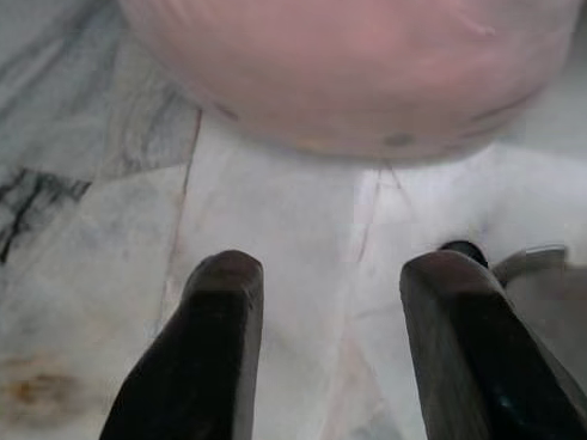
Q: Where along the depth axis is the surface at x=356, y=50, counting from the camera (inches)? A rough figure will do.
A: 15 in, roughly.
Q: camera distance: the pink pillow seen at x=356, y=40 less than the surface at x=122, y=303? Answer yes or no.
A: Yes
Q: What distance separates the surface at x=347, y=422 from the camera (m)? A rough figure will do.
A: About 0.64 m.
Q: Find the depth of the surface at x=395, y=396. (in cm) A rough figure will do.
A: Approximately 62 cm.
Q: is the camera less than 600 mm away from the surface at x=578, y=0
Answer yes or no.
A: Yes
